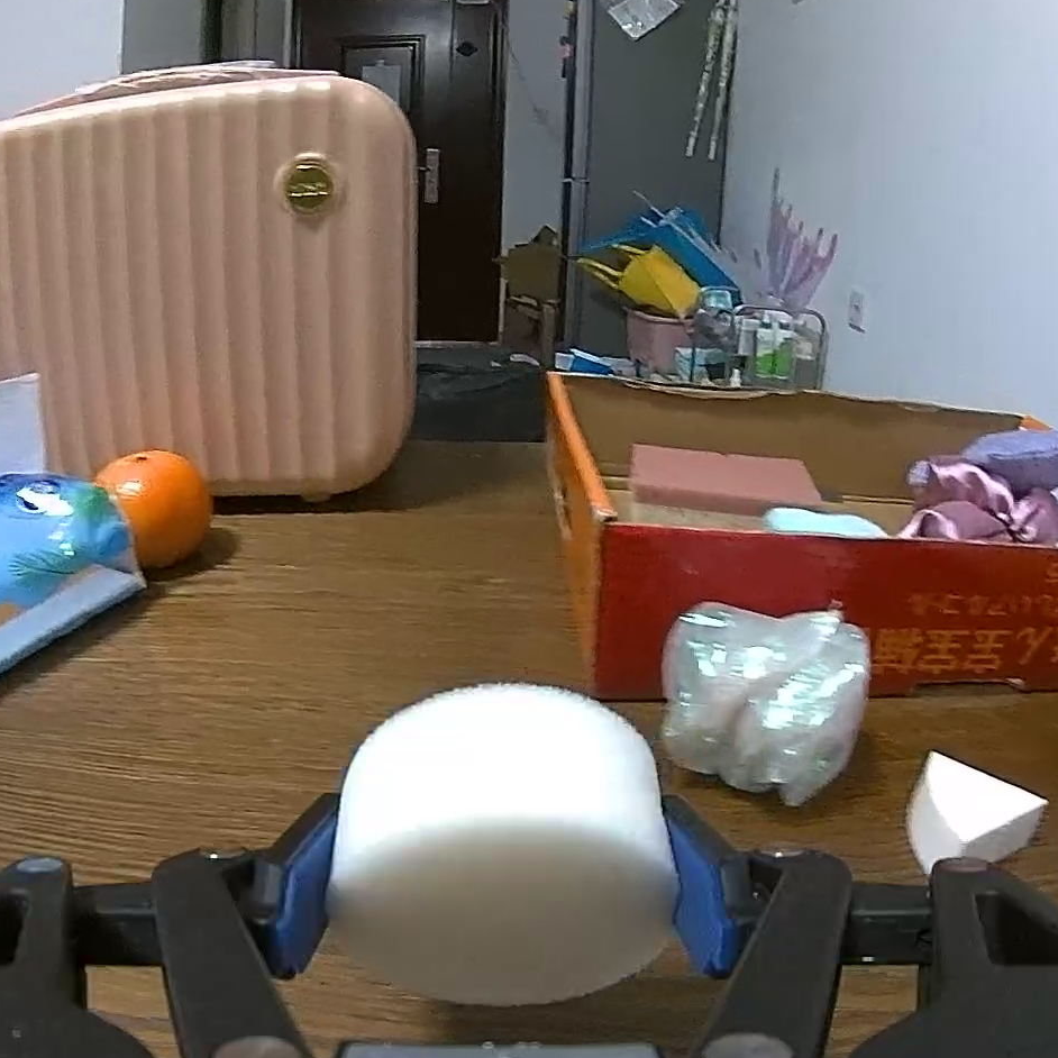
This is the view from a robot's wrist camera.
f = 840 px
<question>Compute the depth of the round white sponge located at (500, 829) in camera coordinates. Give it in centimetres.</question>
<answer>11.6 cm</answer>
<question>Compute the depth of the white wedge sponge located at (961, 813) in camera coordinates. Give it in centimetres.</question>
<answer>22.0 cm</answer>
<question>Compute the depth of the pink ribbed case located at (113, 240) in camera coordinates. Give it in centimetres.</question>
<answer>37.2 cm</answer>
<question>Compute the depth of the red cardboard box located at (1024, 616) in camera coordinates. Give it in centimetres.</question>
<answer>29.2 cm</answer>
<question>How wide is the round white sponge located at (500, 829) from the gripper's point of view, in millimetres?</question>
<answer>51 mm</answer>
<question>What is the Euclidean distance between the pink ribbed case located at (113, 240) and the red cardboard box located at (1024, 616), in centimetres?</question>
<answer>46.2 cm</answer>
